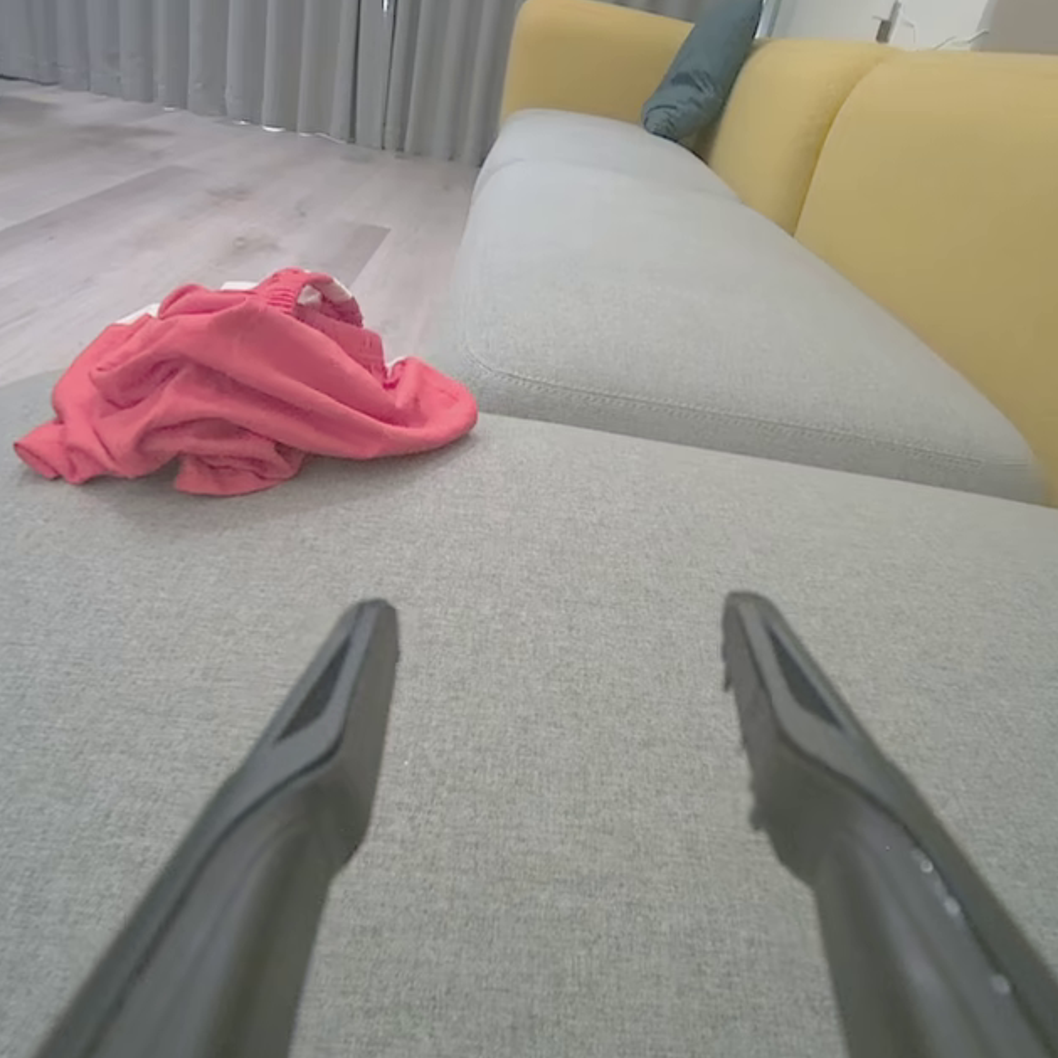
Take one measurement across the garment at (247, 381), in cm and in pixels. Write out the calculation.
True size ≈ 17.7 cm
Edges: (24, 436), (382, 349)
Size in pixels = √((382 - 24)² + (436 - 349)²) = 368 px
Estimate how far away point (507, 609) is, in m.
0.309
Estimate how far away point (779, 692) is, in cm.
8.5
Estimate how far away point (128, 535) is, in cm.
31.4
